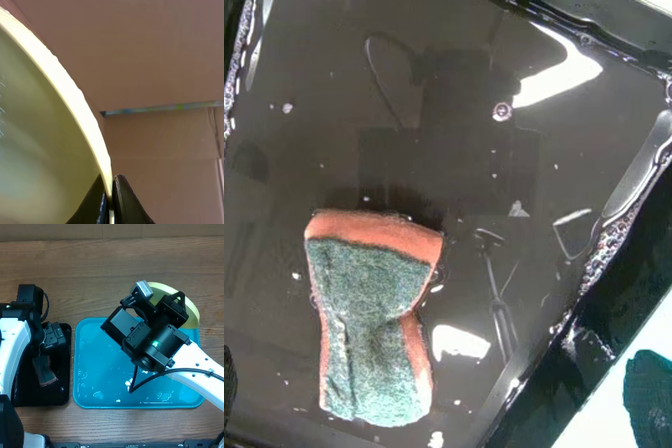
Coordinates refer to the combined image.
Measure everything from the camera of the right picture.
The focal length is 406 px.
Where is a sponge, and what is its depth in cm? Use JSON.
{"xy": [373, 316], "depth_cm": 16.5}
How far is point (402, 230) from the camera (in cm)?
16.2
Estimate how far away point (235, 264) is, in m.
0.186
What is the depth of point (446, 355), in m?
0.197
